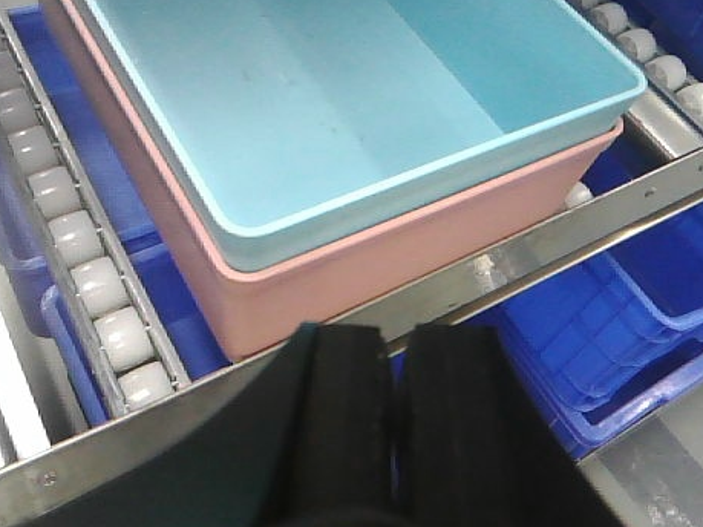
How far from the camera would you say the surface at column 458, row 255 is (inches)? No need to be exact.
17in.

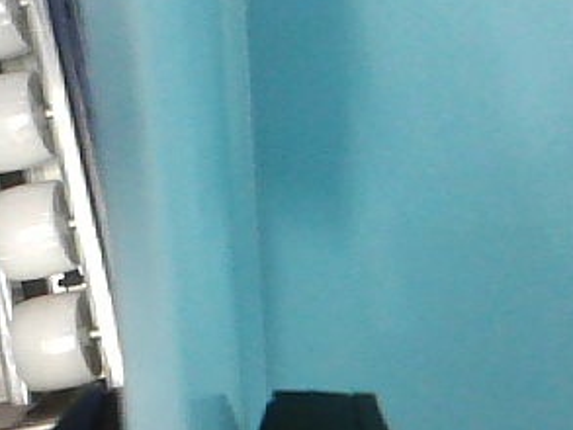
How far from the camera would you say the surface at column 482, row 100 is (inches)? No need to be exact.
8in.

